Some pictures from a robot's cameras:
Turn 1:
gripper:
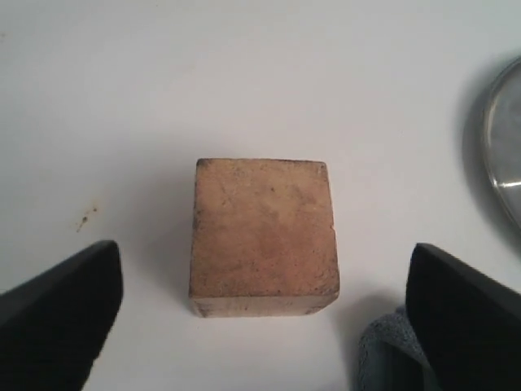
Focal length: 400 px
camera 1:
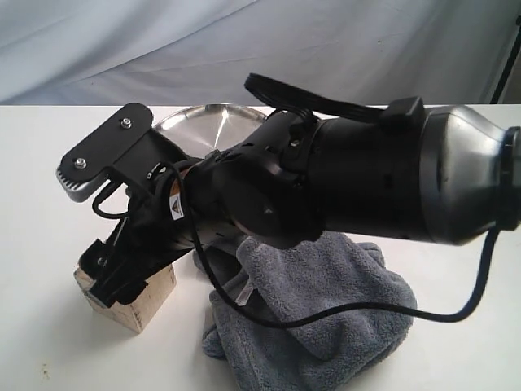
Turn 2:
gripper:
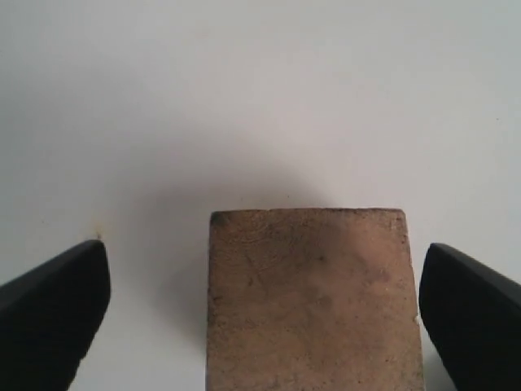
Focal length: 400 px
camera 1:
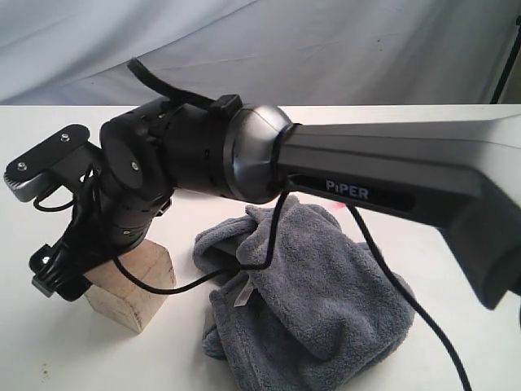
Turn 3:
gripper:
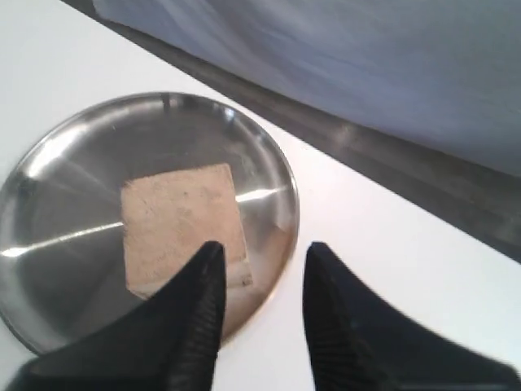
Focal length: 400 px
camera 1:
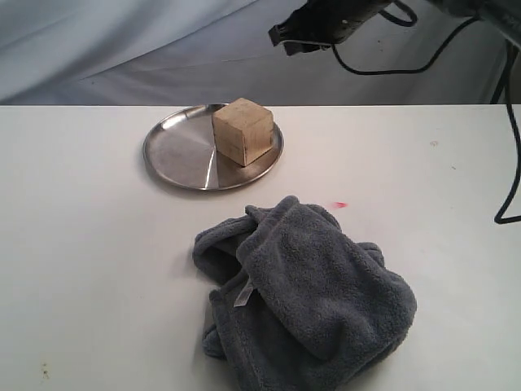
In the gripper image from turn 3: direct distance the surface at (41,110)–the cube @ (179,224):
9.4 in
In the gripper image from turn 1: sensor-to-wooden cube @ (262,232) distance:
8.6 in
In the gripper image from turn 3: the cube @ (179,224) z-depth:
10.4 in
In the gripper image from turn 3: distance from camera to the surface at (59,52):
17.3 in
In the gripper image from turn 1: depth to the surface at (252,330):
10.7 in
